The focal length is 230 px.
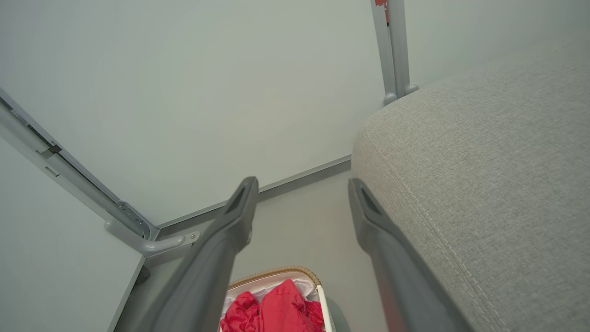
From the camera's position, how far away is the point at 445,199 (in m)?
0.228

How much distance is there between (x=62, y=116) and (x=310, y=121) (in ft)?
2.318

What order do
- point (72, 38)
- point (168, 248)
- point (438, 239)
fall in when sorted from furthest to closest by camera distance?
1. point (168, 248)
2. point (72, 38)
3. point (438, 239)

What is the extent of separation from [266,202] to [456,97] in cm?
68.4

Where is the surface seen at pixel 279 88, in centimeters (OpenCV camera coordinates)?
(-4.3, -21.4, 63.2)

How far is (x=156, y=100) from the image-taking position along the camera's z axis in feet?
2.014

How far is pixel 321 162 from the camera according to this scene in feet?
2.574

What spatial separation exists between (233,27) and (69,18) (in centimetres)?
37.0

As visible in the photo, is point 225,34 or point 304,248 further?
point 304,248

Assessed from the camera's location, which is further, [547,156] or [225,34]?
[225,34]

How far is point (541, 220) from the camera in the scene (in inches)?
6.59

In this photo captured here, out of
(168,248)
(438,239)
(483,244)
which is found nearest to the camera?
(483,244)

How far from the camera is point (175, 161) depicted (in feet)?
2.385

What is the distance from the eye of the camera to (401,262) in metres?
0.065

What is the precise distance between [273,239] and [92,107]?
63.8 centimetres

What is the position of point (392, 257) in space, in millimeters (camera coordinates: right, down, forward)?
(30, 28, 68)

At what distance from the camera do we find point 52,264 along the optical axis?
1.673 ft

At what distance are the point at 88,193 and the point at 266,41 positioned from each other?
0.706 m

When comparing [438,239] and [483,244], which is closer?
[483,244]

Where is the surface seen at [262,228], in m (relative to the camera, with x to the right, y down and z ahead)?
(-0.109, 0.214, 0.769)

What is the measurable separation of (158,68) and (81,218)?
473mm

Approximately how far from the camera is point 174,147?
0.698 metres

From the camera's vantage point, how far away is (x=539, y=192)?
0.591ft
